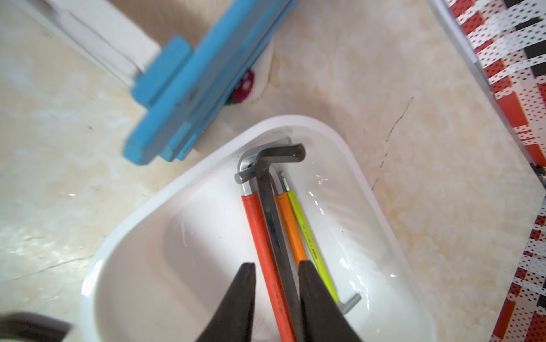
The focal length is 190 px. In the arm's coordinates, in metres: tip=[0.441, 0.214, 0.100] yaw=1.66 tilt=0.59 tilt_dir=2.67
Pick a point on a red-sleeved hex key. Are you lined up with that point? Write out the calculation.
Red-sleeved hex key: at (262, 233)
Where the gripper would land: (245, 231)
Gap right in the picture ≈ 0.012 m
Gap up in the picture ≈ 0.000 m
Picture right, in the arm's axes = (cos(yaw), sin(yaw)) = (cos(1.66), sin(1.66)) = (-0.089, 0.996)
Picture up, in the arm's axes = (-sin(yaw), cos(yaw)) = (-0.996, -0.089)
Move = gap right * picture right + gap up * picture up = 0.012 * (-0.089, 0.996) + 0.000 * (-0.996, -0.089) = (-0.001, 0.012) m
Goal = tip + move = (0.441, 0.214) + (-0.001, 0.012) = (0.440, 0.226) m
Distance to move = sqrt((-0.001)^2 + 0.012^2) = 0.012 m
Lined up (within 0.02 m)? 0.012 < 0.02, so yes
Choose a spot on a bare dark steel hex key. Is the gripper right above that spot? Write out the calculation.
Bare dark steel hex key: at (276, 225)
Where the gripper would land: (245, 231)
Gap right in the picture ≈ 0.022 m
Gap up in the picture ≈ 0.009 m
Picture right, in the arm's axes = (cos(yaw), sin(yaw)) = (cos(1.66), sin(1.66)) = (-0.089, 0.996)
Picture up, in the arm's axes = (-sin(yaw), cos(yaw)) = (-0.996, -0.089)
Move = gap right * picture right + gap up * picture up = 0.022 * (-0.089, 0.996) + 0.009 * (-0.996, -0.089) = (-0.011, 0.021) m
Goal = tip + move = (0.441, 0.214) + (-0.011, 0.021) = (0.430, 0.235) m
Distance to move = sqrt((-0.011)^2 + 0.021^2) = 0.024 m
Lined up (within 0.02 m)? 0.024 >= 0.02, so no
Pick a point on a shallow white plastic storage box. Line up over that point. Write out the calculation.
Shallow white plastic storage box: at (295, 121)
Where the gripper would land: (245, 231)
Gap right in the picture ≈ 0.015 m
Gap up in the picture ≈ 0.076 m
Picture right, in the arm's axes = (cos(yaw), sin(yaw)) = (cos(1.66), sin(1.66)) = (-0.089, 0.996)
Picture up, in the arm's axes = (-sin(yaw), cos(yaw)) = (-0.996, -0.089)
Move = gap right * picture right + gap up * picture up = 0.015 * (-0.089, 0.996) + 0.076 * (-0.996, -0.089) = (-0.077, 0.008) m
Goal = tip + move = (0.441, 0.214) + (-0.077, 0.008) = (0.364, 0.222) m
Distance to move = sqrt((-0.077)^2 + 0.008^2) = 0.077 m
Already lined up (within 0.02 m)? 0.077 >= 0.02, so no
